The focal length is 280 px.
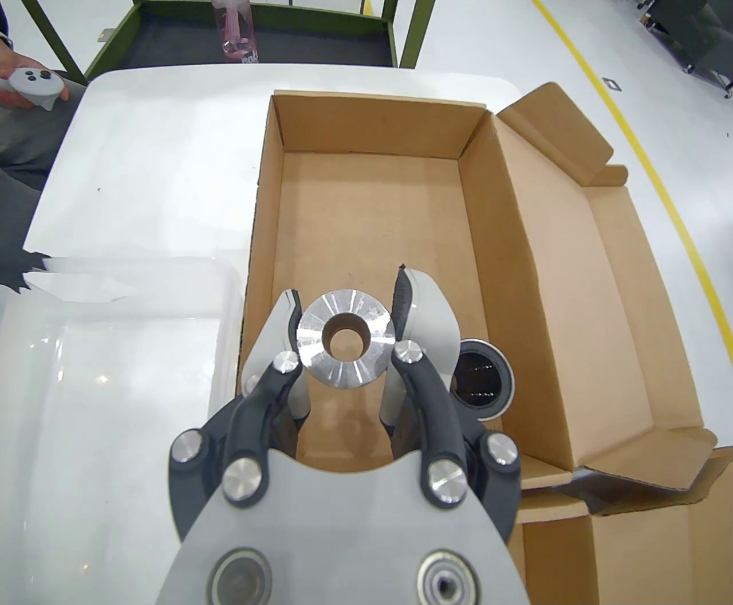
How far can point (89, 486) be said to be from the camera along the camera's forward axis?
7.71 inches

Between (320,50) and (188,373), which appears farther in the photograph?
(320,50)

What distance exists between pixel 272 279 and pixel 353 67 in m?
0.33

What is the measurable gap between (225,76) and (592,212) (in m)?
0.52

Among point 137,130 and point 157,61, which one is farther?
point 157,61

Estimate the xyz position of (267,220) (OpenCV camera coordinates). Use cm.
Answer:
(-7.9, -6.2, 23.8)

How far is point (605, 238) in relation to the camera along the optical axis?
0.33 m

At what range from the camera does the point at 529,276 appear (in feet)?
0.69

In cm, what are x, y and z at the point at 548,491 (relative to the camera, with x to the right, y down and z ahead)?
(13.2, 13.8, 17.7)

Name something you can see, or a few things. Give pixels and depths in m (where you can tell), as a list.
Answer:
- silver disc [315,344]
- black ring [480,374]
- open cardboard box [367,219]: 0.287 m
- bin [115,372]: 0.225 m

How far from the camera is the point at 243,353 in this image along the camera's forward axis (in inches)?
6.83

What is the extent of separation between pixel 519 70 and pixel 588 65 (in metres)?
0.63

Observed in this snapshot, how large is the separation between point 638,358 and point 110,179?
619 millimetres

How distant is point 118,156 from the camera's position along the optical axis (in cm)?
29.5

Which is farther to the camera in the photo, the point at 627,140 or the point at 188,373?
the point at 627,140

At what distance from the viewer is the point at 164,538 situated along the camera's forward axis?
19.1 cm

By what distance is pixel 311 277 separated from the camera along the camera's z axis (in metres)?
0.26

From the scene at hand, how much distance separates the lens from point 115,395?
21.9 centimetres
